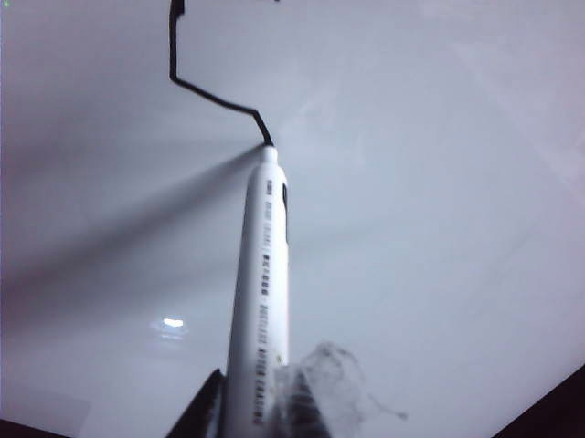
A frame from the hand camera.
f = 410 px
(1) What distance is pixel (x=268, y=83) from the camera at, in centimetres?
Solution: about 16.1 centimetres
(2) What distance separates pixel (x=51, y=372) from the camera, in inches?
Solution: about 12.7 inches
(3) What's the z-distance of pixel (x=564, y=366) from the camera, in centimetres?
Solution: about 24.0 centimetres
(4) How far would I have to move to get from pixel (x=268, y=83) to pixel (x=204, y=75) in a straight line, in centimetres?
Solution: about 2.5 centimetres
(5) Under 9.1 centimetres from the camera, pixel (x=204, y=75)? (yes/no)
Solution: no
